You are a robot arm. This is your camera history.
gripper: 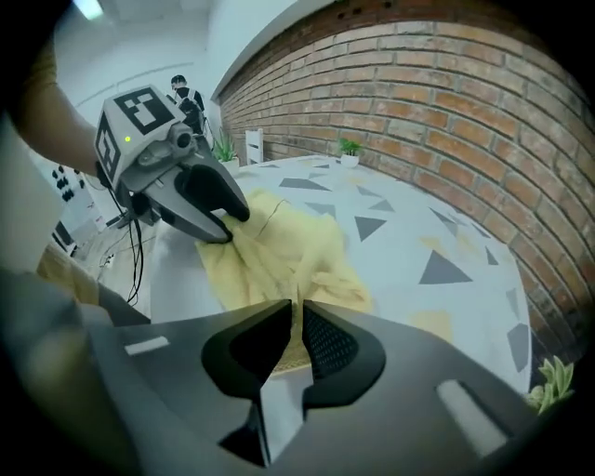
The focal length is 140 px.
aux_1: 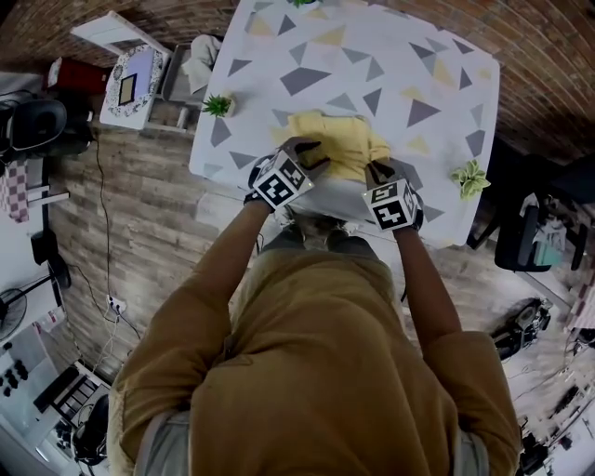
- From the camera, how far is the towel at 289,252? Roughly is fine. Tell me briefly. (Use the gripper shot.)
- Roughly 15 cm.
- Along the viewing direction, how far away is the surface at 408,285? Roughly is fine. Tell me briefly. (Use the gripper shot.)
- Somewhere near 12 cm.
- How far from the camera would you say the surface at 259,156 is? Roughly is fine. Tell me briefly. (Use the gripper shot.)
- Estimated at 92 cm.
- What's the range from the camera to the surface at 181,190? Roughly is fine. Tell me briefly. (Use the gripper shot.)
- The camera is 12 cm from the surface at 181,190.
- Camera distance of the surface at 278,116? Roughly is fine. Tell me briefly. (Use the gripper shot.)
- Close to 69 cm.
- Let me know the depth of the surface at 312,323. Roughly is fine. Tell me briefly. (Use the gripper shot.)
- Around 9 cm.
